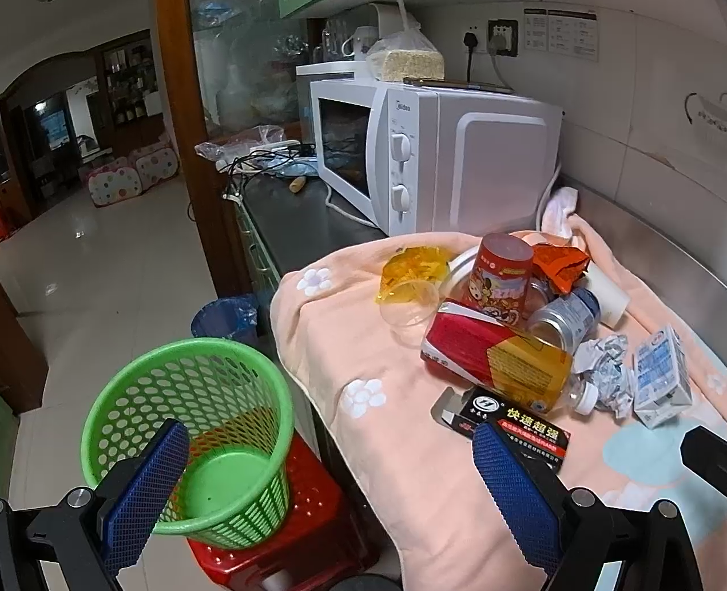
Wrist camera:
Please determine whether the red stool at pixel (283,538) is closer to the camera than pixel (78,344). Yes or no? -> Yes.
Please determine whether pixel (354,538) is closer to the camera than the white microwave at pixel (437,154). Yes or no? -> No.
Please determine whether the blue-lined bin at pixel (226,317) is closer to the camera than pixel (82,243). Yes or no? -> Yes.
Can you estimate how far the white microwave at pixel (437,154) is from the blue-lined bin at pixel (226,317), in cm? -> Around 109.7 centimeters.
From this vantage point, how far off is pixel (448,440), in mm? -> Around 286 millimeters.
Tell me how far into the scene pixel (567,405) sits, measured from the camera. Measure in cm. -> Around 31.0 centimeters.
